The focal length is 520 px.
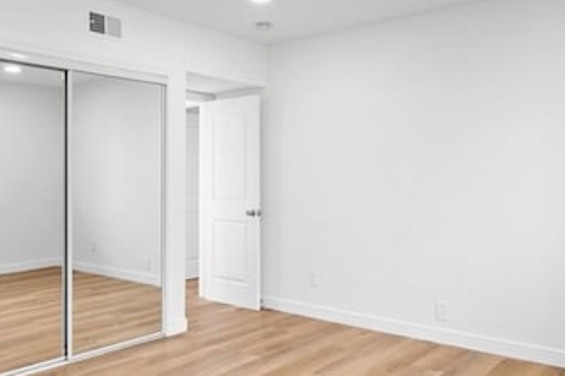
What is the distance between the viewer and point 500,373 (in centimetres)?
343

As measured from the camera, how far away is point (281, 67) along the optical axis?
17.3ft

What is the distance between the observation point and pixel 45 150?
12.6ft

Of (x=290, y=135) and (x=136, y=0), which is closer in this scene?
(x=136, y=0)

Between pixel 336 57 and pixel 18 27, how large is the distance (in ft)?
8.43

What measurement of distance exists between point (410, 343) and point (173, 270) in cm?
206

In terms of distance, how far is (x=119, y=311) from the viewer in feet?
14.1

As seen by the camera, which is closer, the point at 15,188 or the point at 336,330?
the point at 15,188

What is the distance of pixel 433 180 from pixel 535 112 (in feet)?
3.12

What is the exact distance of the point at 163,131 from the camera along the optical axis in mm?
4465

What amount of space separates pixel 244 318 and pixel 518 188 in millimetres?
2766

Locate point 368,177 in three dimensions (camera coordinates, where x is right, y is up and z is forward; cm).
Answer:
(78, 10, 461)

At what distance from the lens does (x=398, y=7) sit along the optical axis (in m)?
4.11

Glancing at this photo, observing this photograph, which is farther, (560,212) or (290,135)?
(290,135)

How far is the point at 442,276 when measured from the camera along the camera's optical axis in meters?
4.12

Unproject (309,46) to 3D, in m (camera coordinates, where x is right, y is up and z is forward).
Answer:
(0.28, 1.38, 5.04)

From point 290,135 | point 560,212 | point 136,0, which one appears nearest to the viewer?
point 560,212

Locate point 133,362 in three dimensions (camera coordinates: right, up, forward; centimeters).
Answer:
(-106, -126, 387)

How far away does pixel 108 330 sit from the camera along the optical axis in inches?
166

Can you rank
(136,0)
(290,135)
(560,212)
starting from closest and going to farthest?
(560,212), (136,0), (290,135)

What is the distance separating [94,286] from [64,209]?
0.65 meters

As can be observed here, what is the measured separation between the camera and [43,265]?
3.84 metres

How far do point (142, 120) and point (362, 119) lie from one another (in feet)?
6.20
